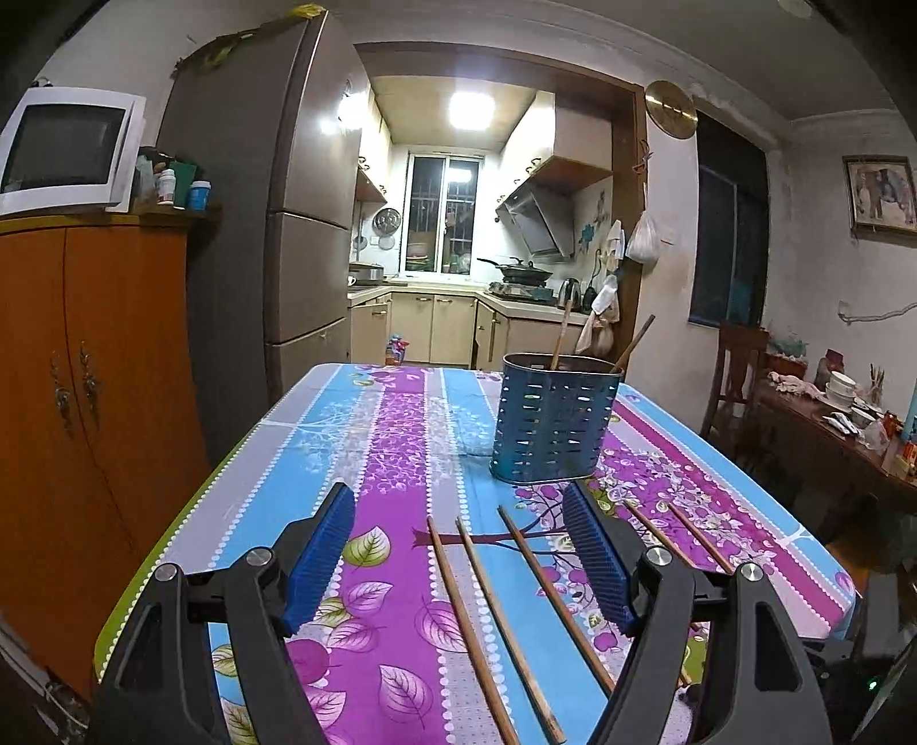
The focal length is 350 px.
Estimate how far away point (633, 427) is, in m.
0.590
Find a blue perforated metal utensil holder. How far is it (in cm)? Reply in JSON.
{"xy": [552, 420], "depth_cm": 38.0}
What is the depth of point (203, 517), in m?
0.272
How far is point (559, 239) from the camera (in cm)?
221.9
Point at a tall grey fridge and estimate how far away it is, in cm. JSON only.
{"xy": [291, 164], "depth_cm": 69.2}
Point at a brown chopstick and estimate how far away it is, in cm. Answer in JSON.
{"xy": [594, 663], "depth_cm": 17.8}
